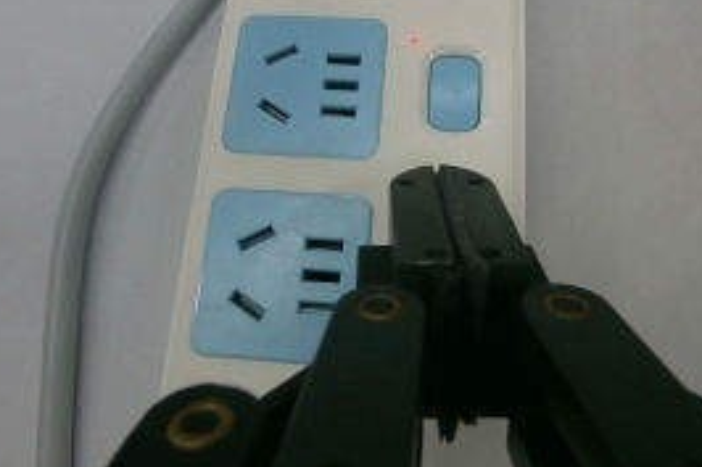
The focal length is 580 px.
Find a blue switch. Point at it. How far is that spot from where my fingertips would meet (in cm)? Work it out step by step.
Where the fingertips would meet: pixel (439, 212), depth ~ 11.4 cm
Blue switch: pixel (455, 69), depth ~ 13.1 cm
Forward = object depth - fingertip depth = 13.1 - 11.4 = 1.7 cm
Right of the fingertips ~ 0.5 cm
Down from the fingertips ~ -3.1 cm
Distance = sqrt(forward**2 + right**2 + down**2) = sqrt(1.7**2 + 0.5**2 + (-3.1)**2) = 3.6 cm
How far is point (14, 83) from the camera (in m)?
0.166
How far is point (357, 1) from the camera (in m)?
0.136
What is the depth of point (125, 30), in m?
0.170
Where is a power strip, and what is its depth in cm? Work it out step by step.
Pixel: (368, 83)
Edges: (208, 103), (521, 154)
Size in pixels = sqrt((521 - 208)**2 + (154 - 103)**2) = 317 px
Actual size ~ 7.1 cm
Depth = focal length * actual size / size in pixels = 580 * 7.1 / 317 = 13.0 cm
